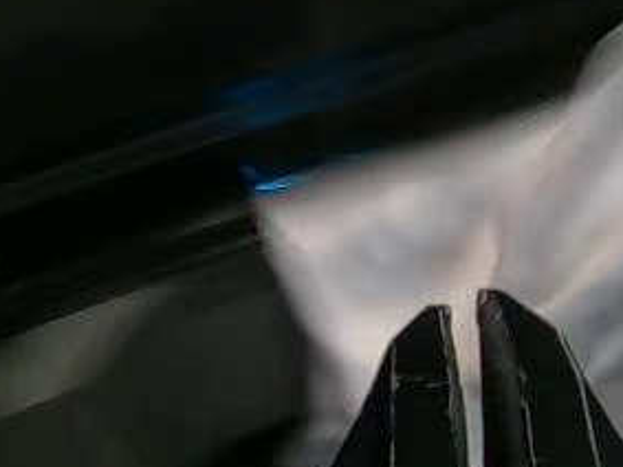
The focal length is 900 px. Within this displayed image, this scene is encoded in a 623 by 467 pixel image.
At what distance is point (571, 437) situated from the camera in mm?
80

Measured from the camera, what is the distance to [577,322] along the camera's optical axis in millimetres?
120

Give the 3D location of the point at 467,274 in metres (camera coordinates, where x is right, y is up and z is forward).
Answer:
(0.023, -0.006, 0.131)

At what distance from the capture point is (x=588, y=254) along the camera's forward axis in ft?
0.389

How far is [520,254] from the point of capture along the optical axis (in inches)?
4.91

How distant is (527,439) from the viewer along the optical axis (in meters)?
0.081

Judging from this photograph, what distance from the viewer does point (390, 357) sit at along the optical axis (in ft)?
0.296

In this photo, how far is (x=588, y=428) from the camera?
8.1cm

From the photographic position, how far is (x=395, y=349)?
0.091m

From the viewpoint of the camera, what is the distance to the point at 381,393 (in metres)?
0.086
